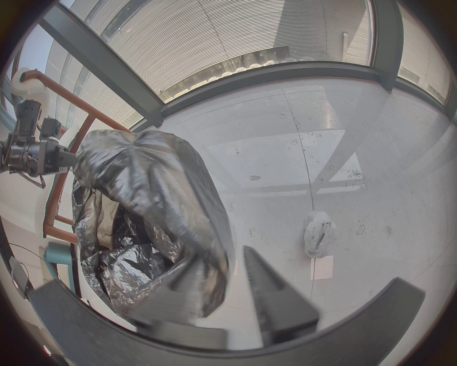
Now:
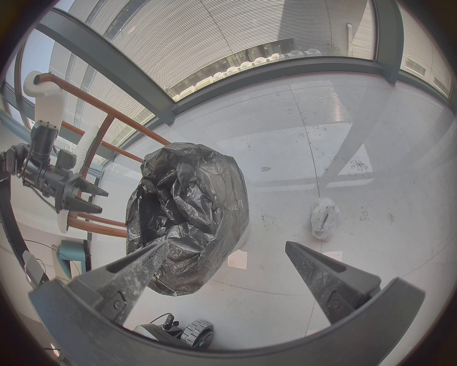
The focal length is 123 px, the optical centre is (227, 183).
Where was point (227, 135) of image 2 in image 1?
[215, 140]
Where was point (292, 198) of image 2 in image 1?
[283, 210]
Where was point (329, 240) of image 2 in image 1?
[323, 257]
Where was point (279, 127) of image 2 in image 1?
[270, 132]
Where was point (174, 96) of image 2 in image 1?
[167, 99]
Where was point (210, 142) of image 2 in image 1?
[197, 147]
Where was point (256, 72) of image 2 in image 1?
[249, 74]
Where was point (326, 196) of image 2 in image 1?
[321, 209]
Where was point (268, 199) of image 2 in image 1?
[257, 212]
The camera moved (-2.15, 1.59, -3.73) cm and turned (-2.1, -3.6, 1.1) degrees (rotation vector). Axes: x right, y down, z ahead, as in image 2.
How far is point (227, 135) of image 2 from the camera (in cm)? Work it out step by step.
Match in image 1: (215, 140)
Lens distortion: small
With the camera's turn undone = (215, 140) rotated by (2.1, 3.6, -1.1) degrees = (222, 135)
Parallax in x = 222 − 227 = -5 px, too small to triangulate
Estimated depth ≈ 52.7 cm
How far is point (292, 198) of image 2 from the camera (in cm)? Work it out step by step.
Match in image 1: (283, 210)
Lens distortion: small
With the camera's turn undone = (283, 210) rotated by (2.1, 3.6, -1.1) degrees = (293, 205)
Parallax in y = 205 − 198 = 7 px, too small to triangulate
Estimated depth ≈ 34.1 cm
